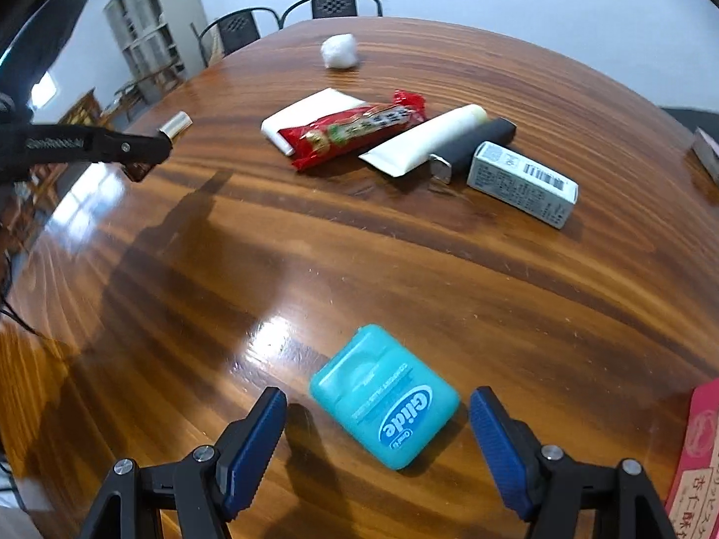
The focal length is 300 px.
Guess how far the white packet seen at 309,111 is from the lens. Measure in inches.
It's roughly 7.7 in from the lens.
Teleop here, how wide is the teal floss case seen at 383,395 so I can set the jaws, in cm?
roughly 4.9 cm
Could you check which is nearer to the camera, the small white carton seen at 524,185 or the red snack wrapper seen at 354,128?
The small white carton, it seems.
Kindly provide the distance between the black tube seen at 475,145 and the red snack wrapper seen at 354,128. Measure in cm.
Around 7.9 cm, point to point.
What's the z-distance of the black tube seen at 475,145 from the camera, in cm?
It's roughly 16.6 cm from the lens.
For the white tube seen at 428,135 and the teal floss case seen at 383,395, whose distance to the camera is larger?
The white tube.
